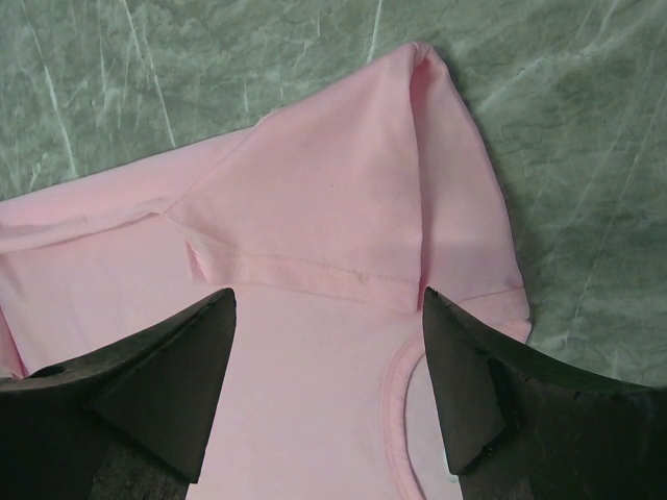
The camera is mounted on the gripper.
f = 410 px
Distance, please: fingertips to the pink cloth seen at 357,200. 85 mm.
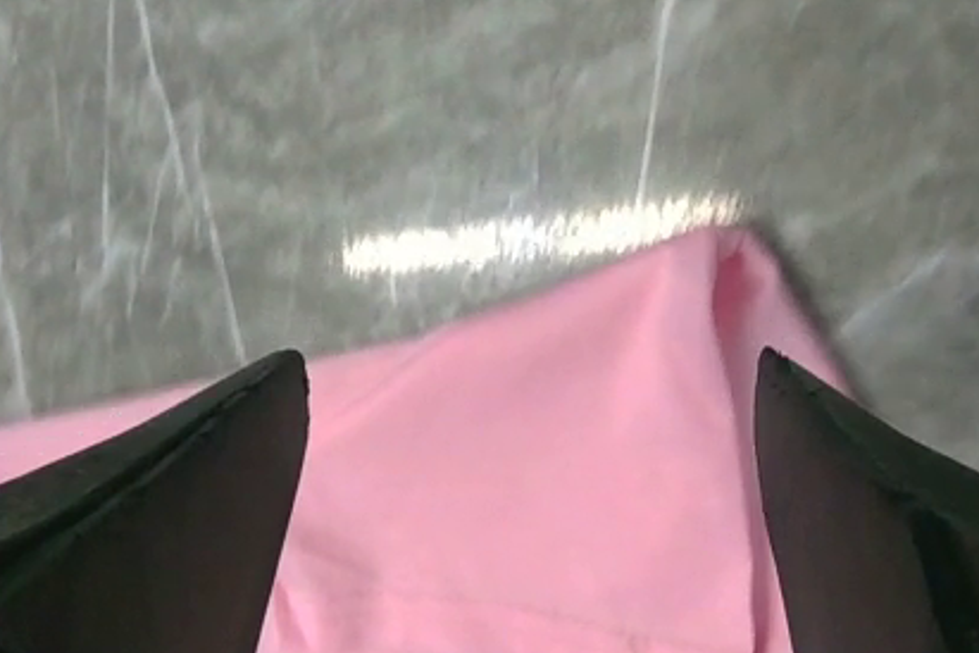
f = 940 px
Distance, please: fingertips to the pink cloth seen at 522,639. 156 mm.
